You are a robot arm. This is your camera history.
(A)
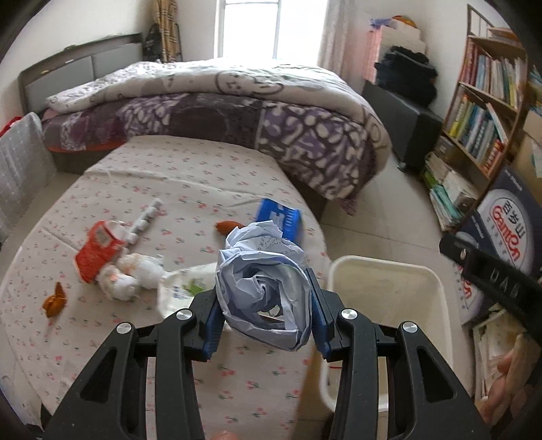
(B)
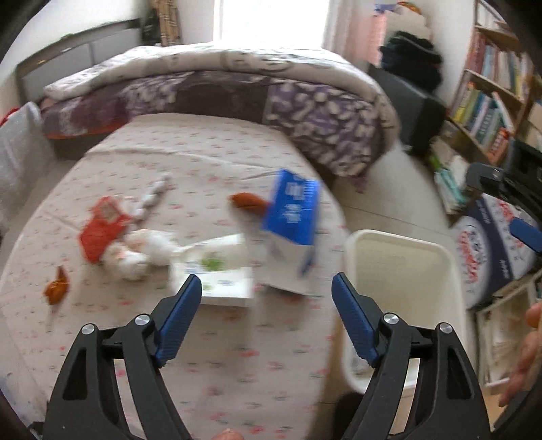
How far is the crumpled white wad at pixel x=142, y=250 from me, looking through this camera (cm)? 21.0cm
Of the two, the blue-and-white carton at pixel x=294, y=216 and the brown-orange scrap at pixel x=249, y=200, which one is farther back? the brown-orange scrap
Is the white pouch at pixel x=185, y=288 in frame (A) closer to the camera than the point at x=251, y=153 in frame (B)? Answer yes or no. yes
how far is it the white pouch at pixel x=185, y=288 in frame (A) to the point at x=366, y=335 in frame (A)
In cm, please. 20.4cm
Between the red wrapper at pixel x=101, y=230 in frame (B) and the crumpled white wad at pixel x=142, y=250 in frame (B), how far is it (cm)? 6.3cm
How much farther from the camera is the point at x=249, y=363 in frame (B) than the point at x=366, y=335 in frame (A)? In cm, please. 10.9cm
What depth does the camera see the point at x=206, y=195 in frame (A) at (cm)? 34.5cm
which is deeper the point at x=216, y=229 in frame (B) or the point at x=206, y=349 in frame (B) the point at x=216, y=229 in frame (B)
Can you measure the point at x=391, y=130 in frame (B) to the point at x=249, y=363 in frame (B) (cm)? 64.3cm
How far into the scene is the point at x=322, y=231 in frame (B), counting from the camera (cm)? 27.0cm
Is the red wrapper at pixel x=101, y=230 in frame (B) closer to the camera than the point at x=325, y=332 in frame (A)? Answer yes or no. no
